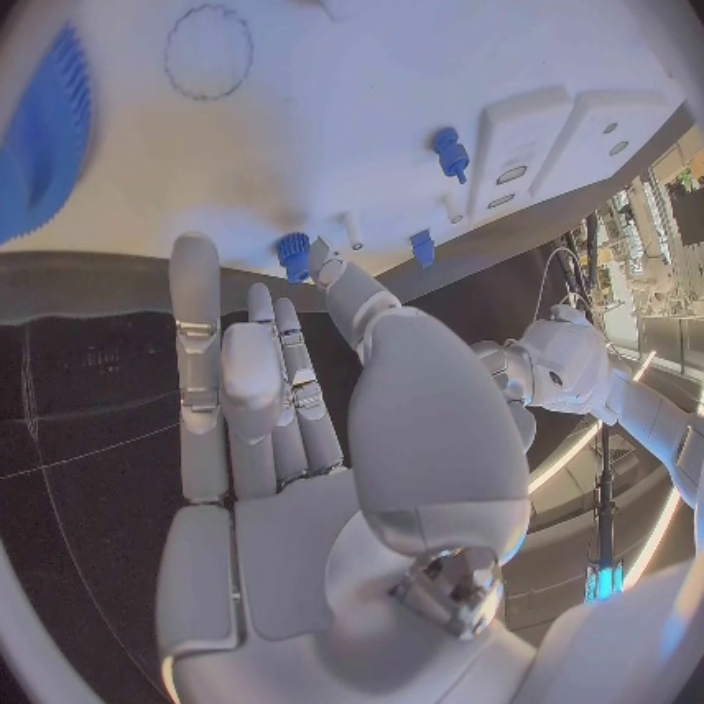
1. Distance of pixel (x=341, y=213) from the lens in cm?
Pixel (x=341, y=213) sits about 12.4 centimetres away.
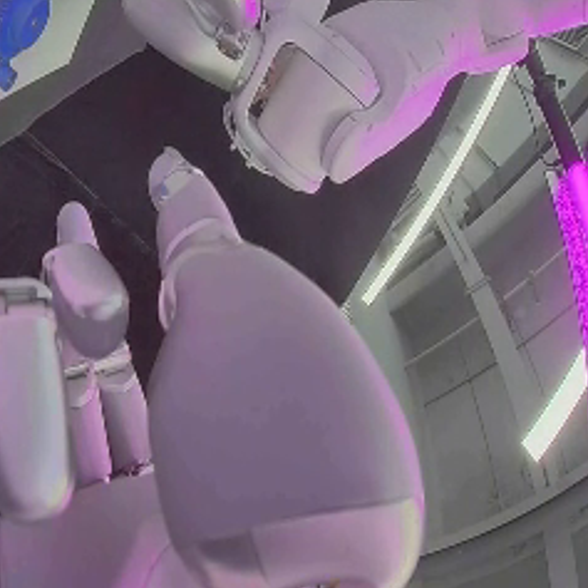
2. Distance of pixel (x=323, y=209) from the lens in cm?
Pixel (x=323, y=209) sits about 126.6 centimetres away.
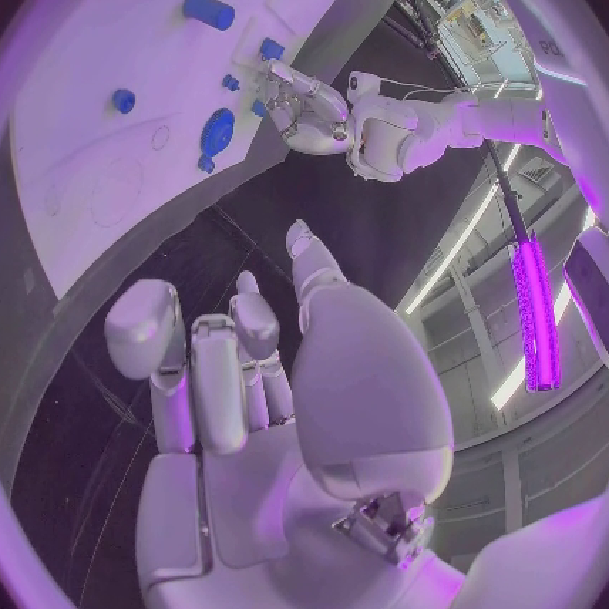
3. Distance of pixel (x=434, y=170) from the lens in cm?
Pixel (x=434, y=170) sits about 96.1 centimetres away.
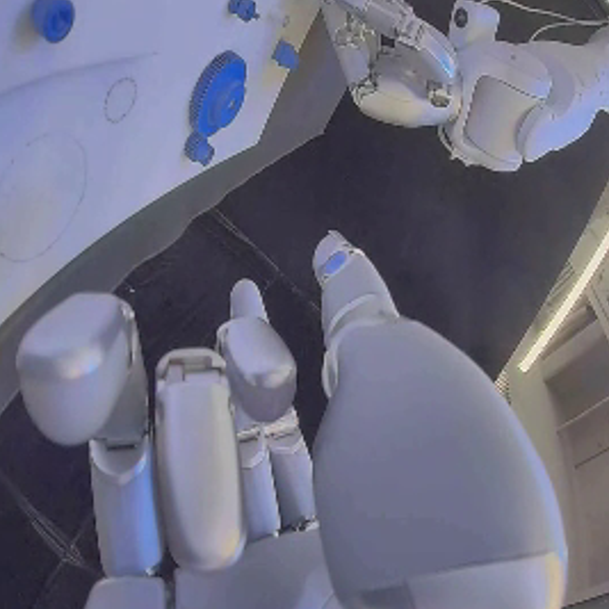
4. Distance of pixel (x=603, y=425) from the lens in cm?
Pixel (x=603, y=425) sits about 172.1 centimetres away.
